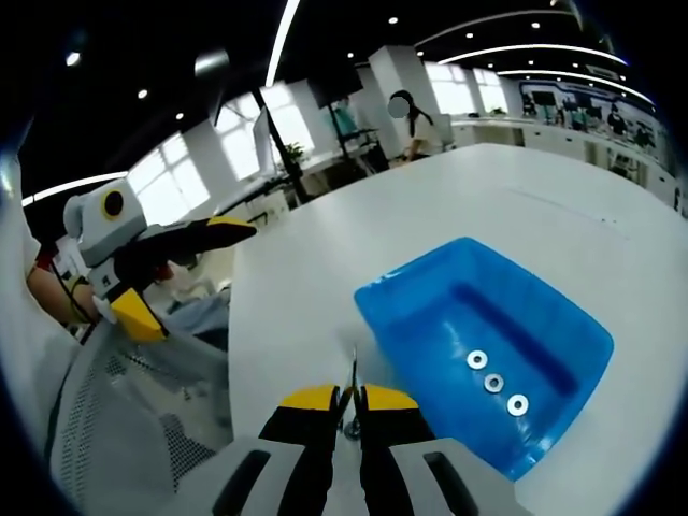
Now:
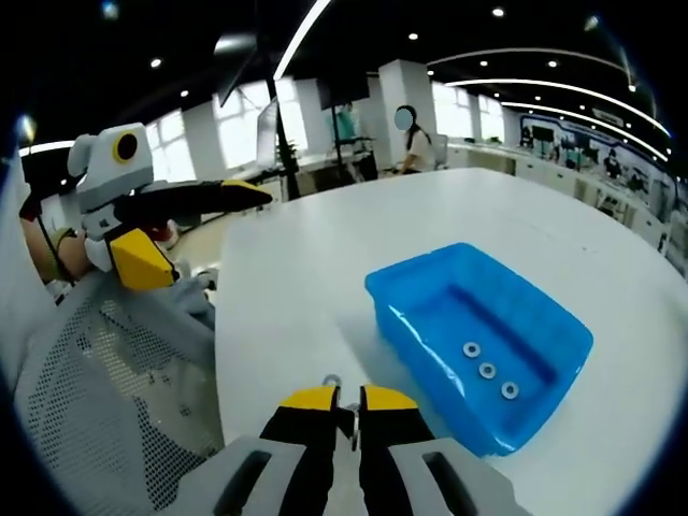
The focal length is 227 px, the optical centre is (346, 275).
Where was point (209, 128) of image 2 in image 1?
[212, 144]
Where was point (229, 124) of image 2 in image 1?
[232, 137]
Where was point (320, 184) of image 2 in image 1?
[333, 181]
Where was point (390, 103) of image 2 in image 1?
[386, 91]
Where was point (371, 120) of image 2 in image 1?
[370, 111]
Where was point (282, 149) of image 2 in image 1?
[283, 157]
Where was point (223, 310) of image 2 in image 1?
[235, 331]
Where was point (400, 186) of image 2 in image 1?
[406, 176]
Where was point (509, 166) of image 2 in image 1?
[516, 136]
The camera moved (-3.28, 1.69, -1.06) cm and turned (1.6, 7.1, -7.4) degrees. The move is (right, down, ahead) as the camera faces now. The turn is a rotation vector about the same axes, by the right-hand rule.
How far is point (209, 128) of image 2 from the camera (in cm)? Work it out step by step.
In image 1: (212, 144)
Lens distortion: too large to triangulate
Estimated depth ≈ 286.0 cm
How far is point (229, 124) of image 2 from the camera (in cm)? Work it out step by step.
In image 1: (232, 137)
Lens distortion: too large to triangulate
Estimated depth ≈ 299.0 cm
